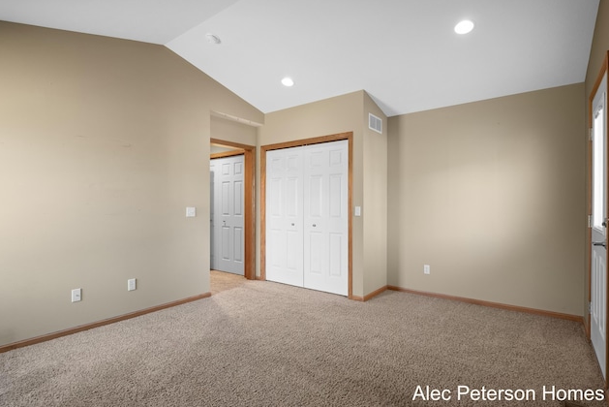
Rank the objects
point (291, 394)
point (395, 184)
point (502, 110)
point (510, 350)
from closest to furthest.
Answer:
1. point (291, 394)
2. point (510, 350)
3. point (502, 110)
4. point (395, 184)

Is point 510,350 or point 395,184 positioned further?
point 395,184

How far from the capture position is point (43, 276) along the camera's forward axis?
2899mm

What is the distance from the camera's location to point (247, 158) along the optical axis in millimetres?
5187

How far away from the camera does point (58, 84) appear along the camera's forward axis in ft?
9.78

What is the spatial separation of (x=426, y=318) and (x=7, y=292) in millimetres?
3894

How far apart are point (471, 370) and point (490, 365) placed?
0.20m

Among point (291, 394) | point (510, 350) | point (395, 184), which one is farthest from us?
point (395, 184)

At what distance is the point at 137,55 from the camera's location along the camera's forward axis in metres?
3.53

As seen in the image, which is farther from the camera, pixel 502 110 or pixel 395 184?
pixel 395 184

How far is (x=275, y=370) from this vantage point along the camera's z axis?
93.1 inches

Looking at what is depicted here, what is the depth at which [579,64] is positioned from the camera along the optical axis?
3116 millimetres

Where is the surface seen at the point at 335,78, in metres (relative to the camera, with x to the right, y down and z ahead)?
(0.37, -1.50, 3.86)

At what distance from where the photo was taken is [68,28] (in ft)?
9.87

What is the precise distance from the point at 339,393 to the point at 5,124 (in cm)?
336

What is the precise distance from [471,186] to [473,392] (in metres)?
2.53

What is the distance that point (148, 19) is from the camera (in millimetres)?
3084

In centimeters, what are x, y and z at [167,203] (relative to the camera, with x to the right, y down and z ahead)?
(-162, 1, 381)

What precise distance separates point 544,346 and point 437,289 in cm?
149

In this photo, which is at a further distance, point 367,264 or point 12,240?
point 367,264

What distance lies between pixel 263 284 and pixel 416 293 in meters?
2.19

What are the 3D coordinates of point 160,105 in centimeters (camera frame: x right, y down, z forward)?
(-167, -114, 373)

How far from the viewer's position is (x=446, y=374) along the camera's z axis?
231cm
